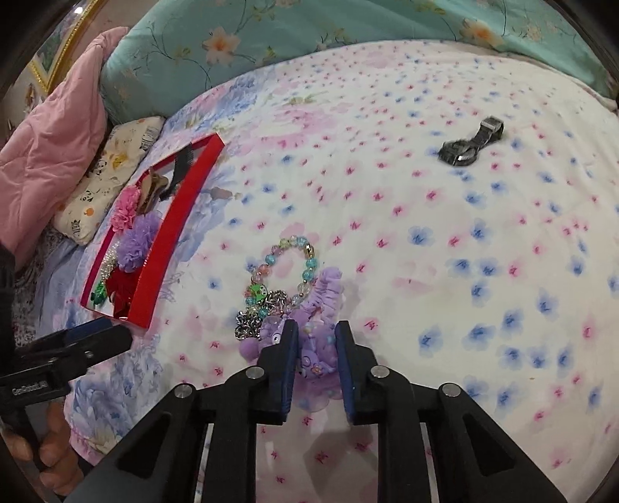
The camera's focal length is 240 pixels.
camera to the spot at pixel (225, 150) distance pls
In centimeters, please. Maybe 30.9 centimeters.
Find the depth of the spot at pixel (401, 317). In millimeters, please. The spot at pixel (401, 317) sits about 118 millimeters away.
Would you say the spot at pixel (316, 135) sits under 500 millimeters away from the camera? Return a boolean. True
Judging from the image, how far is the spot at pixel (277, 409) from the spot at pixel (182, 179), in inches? I'd say 12.5 inches.
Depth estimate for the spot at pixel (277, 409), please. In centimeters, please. The camera is 6.3 centimeters from the spot at pixel (277, 409).
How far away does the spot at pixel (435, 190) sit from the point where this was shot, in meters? Estimated at 0.145 meters.
